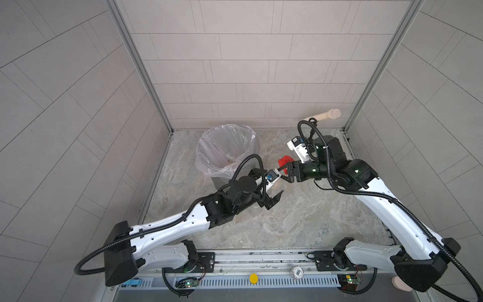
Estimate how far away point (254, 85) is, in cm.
102.4
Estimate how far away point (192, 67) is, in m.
0.941
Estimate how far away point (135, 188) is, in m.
0.901
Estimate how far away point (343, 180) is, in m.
0.468
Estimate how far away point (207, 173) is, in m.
0.731
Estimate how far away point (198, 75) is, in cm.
98.0
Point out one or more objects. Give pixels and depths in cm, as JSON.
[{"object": "clear plastic bin liner", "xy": [218, 148], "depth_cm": 88.9}]
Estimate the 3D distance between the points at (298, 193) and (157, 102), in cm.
92.6
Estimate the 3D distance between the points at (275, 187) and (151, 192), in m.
0.682
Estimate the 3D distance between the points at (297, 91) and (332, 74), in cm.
19.5
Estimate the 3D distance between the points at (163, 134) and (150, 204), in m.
0.448
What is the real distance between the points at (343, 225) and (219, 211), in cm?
63.2
